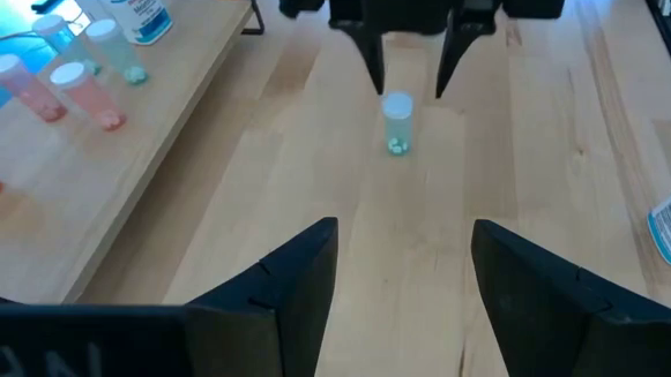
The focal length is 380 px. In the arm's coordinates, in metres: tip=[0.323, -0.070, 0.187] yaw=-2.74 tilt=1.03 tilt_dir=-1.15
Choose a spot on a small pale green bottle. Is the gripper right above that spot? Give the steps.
Small pale green bottle: pixel (396, 126)
Where the gripper would land: (395, 373)
Offset right in the picture ≈ 0.006 m
Offset up in the picture ≈ 0.188 m
Picture right, in the arm's axes = (cos(yaw), sin(yaw)) = (cos(-2.74), sin(-2.74)) = (-0.920, -0.391)
Picture up, in the arm's axes = (-sin(yaw), cos(yaw)) = (0.391, -0.920)
Move = offset right · picture right + offset up · picture up = 0.006 · (-0.920, -0.391) + 0.188 · (0.391, -0.920) = (0.068, -0.175) m
Target = tip + move = (0.323, -0.070) + (0.068, -0.175) = (0.391, -0.245) m
Distance to move = √(0.068² + (-0.175)²) = 0.188 m
Lined up (within 0.02 m)? 0.188 ≥ 0.02, so no
